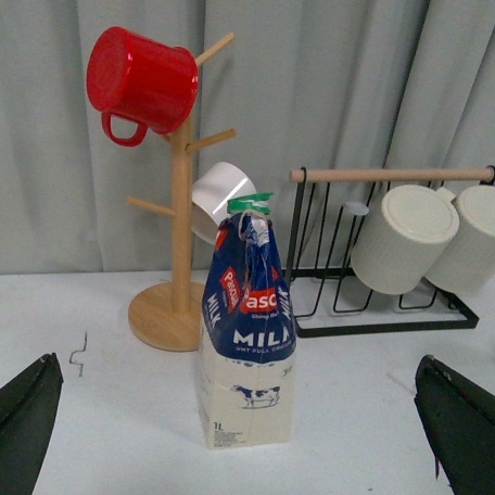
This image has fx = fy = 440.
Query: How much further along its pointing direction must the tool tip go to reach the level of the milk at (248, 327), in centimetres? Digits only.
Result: 16
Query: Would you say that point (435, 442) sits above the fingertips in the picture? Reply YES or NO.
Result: NO
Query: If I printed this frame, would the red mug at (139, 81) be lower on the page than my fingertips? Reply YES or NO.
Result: NO
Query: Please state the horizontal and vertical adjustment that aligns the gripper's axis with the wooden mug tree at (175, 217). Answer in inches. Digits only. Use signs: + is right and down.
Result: [-1, 4]
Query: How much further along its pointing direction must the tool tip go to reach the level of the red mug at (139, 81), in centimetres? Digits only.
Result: 28
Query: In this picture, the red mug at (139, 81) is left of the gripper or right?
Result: left
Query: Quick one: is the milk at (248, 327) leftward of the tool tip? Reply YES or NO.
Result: NO
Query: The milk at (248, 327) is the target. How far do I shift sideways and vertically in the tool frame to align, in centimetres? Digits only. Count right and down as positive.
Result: [3, 12]
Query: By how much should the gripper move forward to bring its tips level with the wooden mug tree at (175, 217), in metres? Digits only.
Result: 0.34
